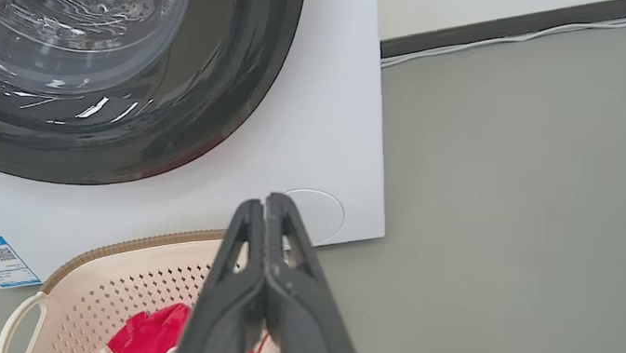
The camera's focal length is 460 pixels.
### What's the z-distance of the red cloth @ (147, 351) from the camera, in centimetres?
About 52.4 centimetres from the camera.

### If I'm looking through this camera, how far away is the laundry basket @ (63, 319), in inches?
Estimated at 21.7 inches.

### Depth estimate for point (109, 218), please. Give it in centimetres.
60.5 centimetres from the camera.

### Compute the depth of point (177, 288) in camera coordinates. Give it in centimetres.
Depth: 56.2 centimetres.

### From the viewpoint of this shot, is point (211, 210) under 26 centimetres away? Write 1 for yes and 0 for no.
0

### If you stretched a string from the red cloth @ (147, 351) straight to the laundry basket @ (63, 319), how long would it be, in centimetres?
Around 12.6 centimetres, point to point.

